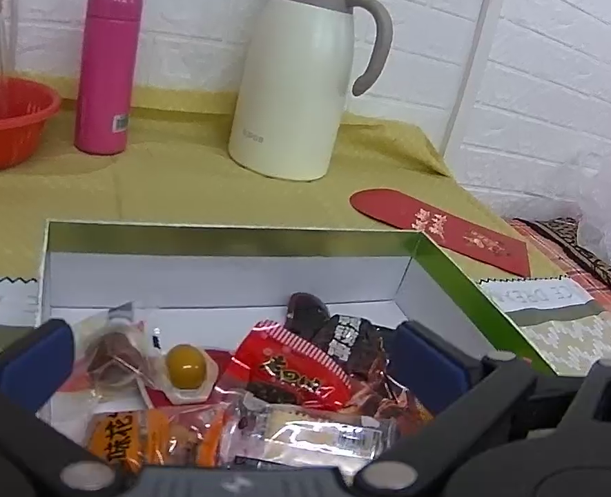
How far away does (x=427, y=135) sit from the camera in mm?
806

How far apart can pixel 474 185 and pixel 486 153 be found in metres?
0.063

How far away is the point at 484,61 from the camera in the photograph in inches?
30.01

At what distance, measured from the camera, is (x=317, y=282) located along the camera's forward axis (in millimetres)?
384

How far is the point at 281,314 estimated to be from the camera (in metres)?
0.377

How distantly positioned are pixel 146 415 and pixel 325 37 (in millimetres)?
461

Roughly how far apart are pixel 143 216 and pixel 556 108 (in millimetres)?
798

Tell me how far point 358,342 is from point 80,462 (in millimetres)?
278

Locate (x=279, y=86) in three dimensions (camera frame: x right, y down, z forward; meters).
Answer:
(-0.027, -0.183, 0.564)

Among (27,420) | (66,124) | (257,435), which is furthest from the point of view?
(66,124)

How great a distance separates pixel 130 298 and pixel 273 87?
1.090 feet

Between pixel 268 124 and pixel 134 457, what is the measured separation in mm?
454

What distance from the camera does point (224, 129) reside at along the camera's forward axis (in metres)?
0.659

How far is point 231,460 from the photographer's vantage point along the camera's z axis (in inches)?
8.74

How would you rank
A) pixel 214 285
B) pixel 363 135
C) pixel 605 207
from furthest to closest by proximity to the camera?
pixel 605 207 → pixel 363 135 → pixel 214 285

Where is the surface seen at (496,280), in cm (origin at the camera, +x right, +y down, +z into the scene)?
(19.9, 3.6, 51.1)

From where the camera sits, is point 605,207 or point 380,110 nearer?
point 380,110

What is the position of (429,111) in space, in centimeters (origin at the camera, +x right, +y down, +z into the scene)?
(20.0, -21.2, 78.3)

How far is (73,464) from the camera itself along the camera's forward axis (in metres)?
0.061

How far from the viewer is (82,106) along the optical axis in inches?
20.45

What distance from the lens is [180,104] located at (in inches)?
24.69

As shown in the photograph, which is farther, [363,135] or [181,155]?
[363,135]
